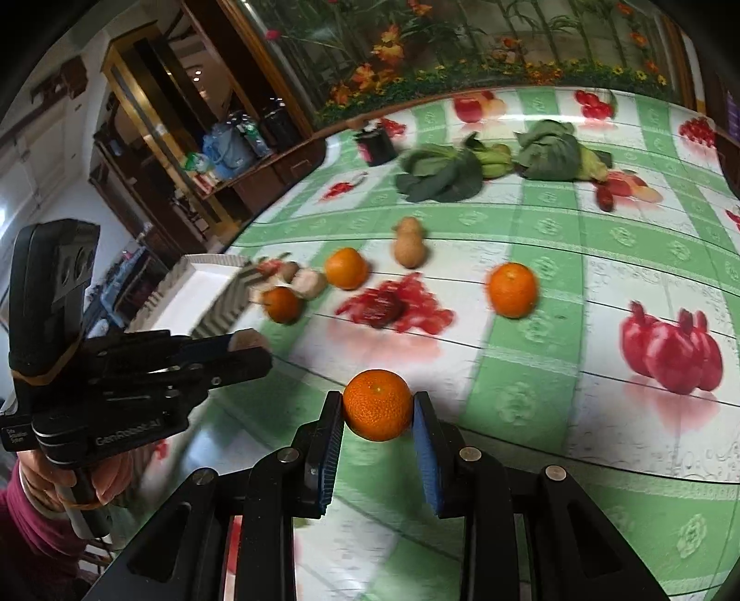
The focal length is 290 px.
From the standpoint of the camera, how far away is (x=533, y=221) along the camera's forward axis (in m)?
0.197

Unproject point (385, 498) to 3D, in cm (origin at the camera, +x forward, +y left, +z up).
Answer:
(12.4, -0.6, -8.4)

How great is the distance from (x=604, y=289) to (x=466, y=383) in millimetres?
113

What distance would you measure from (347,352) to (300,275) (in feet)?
0.313

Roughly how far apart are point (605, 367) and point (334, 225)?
0.999 ft

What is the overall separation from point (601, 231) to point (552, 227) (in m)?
0.043

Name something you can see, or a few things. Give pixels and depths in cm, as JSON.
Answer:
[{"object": "cloth", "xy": [546, 370], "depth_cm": 12.9}]

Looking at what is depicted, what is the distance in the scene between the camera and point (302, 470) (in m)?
0.075

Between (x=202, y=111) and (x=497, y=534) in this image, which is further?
(x=202, y=111)

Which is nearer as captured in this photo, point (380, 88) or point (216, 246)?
point (380, 88)

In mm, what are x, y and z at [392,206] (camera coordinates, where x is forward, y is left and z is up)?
(294, -22, 135)

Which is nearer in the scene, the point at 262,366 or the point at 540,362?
the point at 540,362

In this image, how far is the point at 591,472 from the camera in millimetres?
89

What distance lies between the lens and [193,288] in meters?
0.378

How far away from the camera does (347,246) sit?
0.912 ft

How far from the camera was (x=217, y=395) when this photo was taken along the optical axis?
22.0 centimetres

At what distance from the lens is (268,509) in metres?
0.055

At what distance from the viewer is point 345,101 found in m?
1.014
